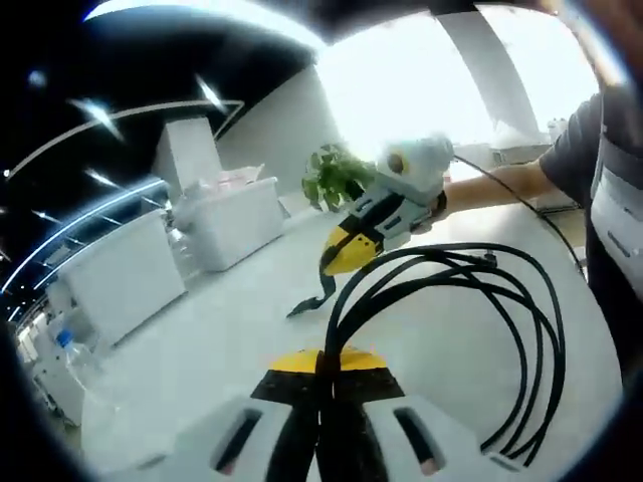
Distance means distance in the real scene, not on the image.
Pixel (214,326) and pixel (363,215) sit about 0.304 m from each other.
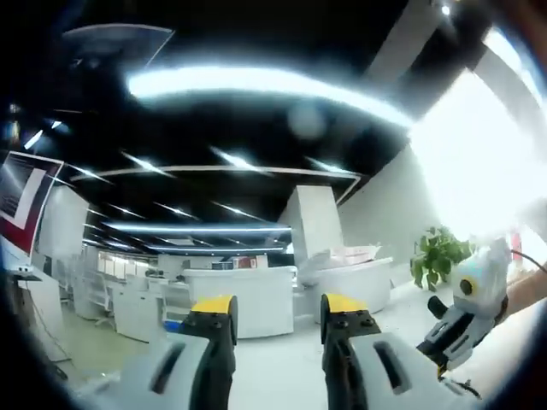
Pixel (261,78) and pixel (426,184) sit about 2.608 m from each other.
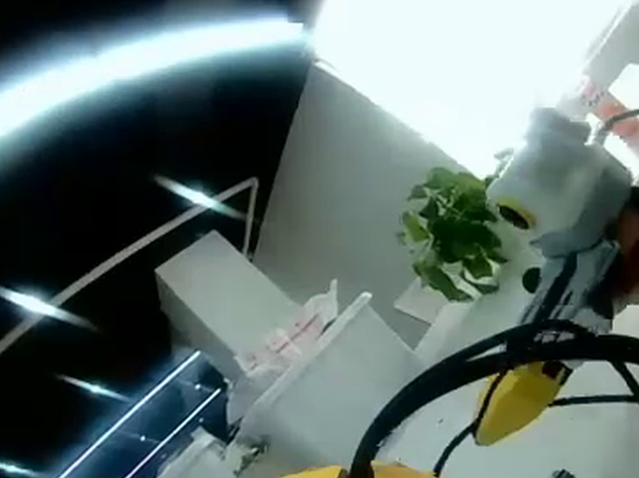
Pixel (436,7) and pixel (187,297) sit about 2.829 m from each other.
